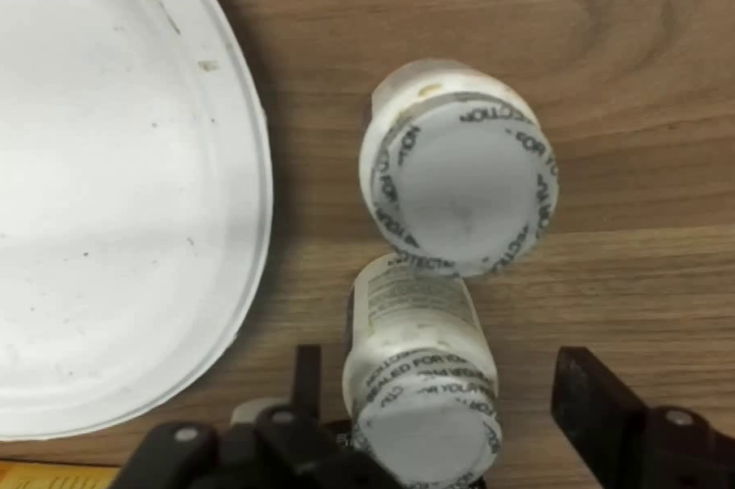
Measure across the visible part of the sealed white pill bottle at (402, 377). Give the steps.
True size ≈ 4.3 cm
Opposite edges: (342, 390), (493, 359)
Apparent size = √((493 − 342)² + (390 − 359)²) = 154 px
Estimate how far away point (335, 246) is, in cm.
22.6
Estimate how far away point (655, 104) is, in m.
0.198
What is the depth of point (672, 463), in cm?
9.9
